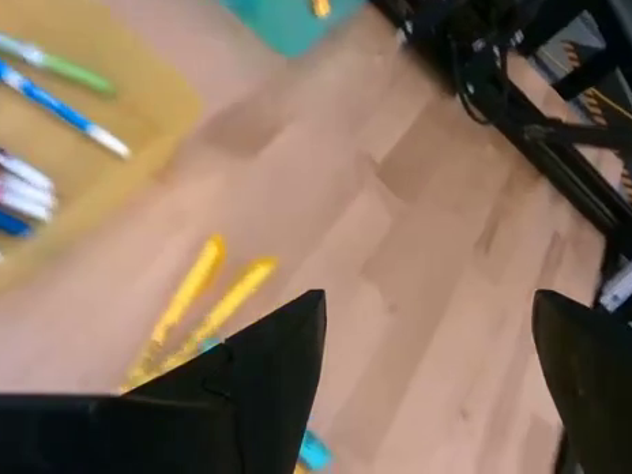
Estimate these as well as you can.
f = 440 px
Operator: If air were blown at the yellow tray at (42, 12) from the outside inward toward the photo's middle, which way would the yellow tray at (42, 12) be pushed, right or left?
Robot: right
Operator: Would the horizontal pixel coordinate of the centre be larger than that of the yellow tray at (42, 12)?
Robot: yes
